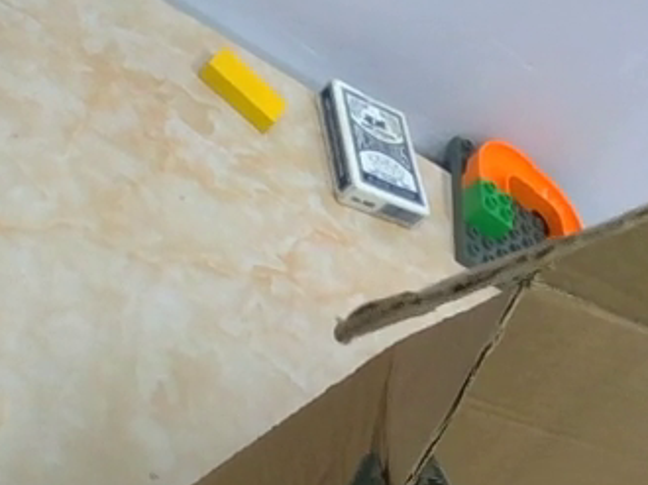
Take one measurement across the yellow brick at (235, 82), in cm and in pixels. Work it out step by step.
True size ≈ 4.8 cm
Endpoints: (211, 61), (276, 118)
Size in the image = √((276 − 211)² + (118 − 61)²) = 86 px
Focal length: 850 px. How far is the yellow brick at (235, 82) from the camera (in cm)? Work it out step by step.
Depth = focal length × true size ÷ size in the image = 850 × 4.8 ÷ 86 = 47.4 cm
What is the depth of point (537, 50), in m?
0.60
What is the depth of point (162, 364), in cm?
38.1
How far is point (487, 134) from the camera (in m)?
0.66
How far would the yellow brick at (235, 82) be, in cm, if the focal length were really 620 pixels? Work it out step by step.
Depth = focal length × true size ÷ size in the image = 620 × 4.8 ÷ 86 = 34.6 cm
